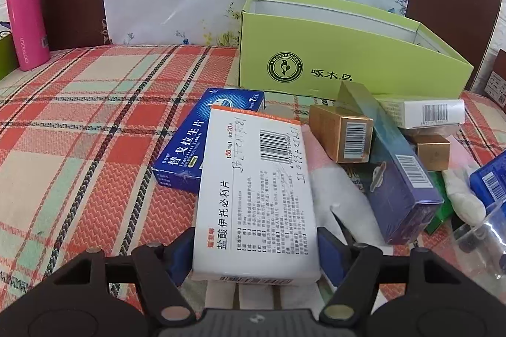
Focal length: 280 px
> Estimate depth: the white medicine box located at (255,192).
Somewhere near 15 cm.
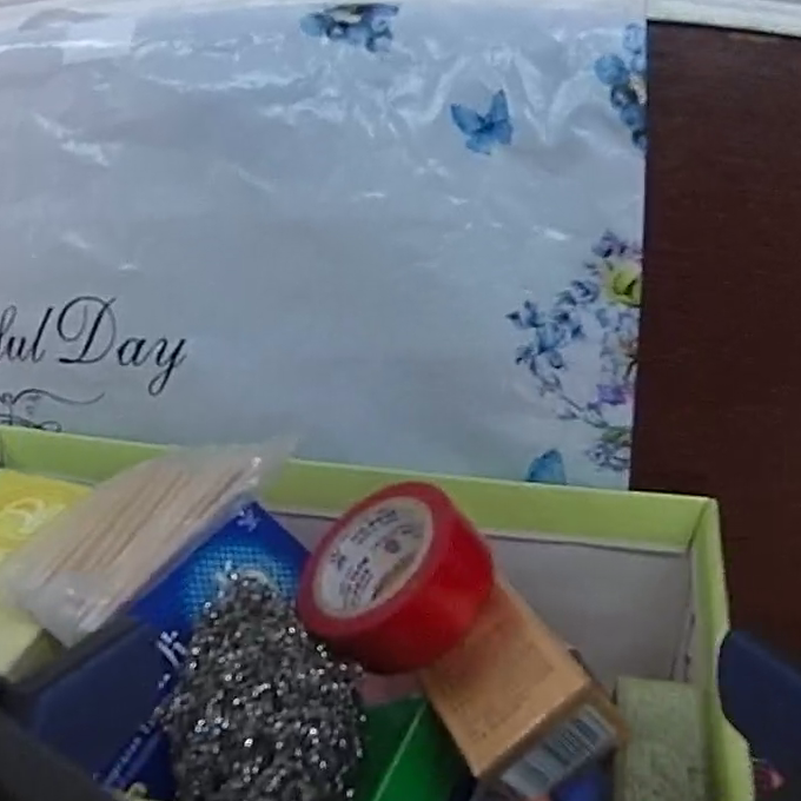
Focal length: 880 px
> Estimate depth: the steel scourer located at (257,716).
Somewhere near 18 cm.
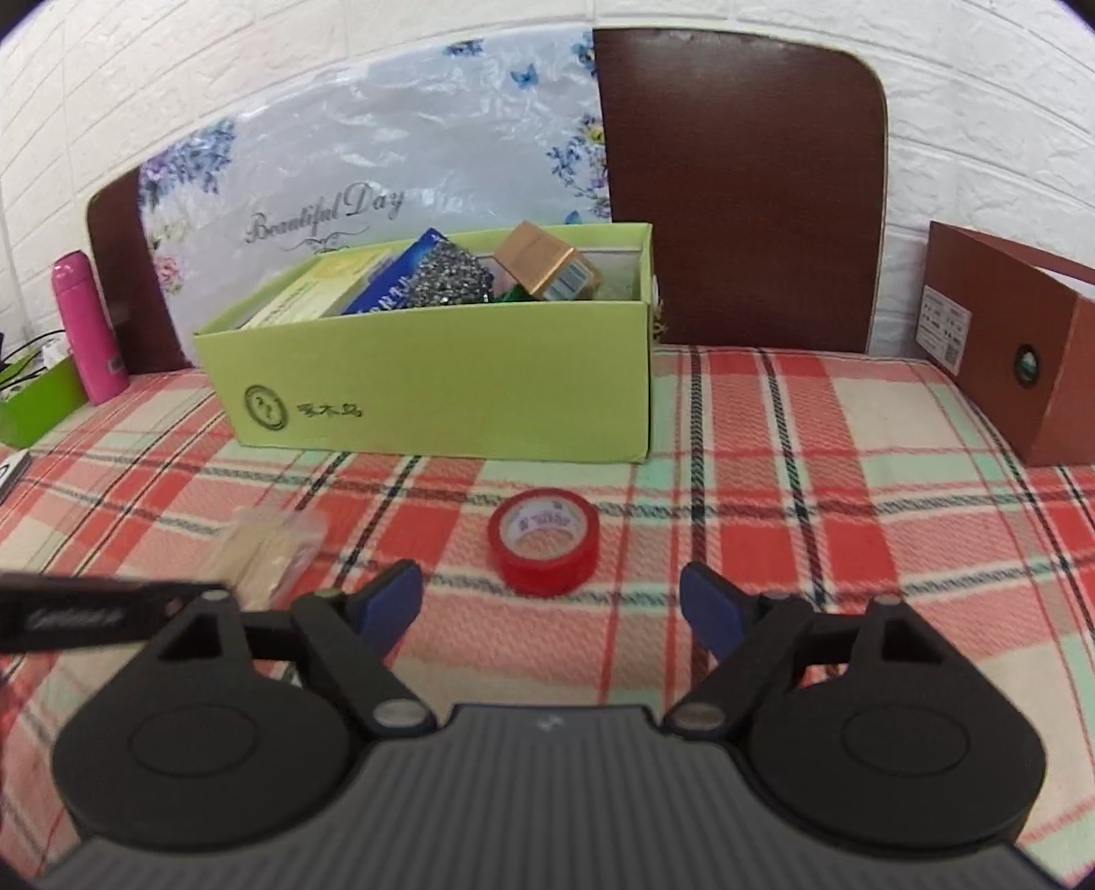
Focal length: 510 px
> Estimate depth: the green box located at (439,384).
Somewhere near 25 cm.
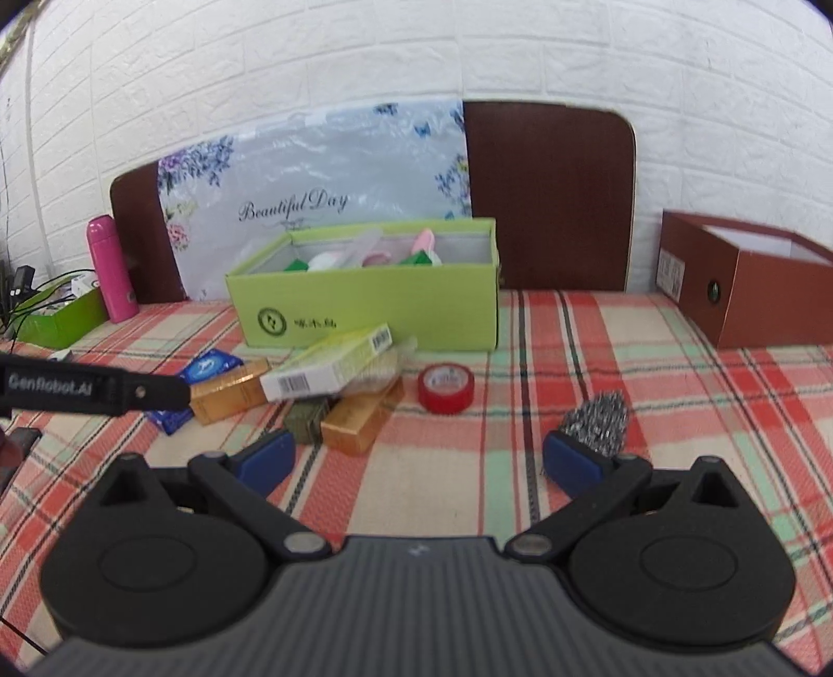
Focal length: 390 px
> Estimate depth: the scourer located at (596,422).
Somewhere near 22 cm.
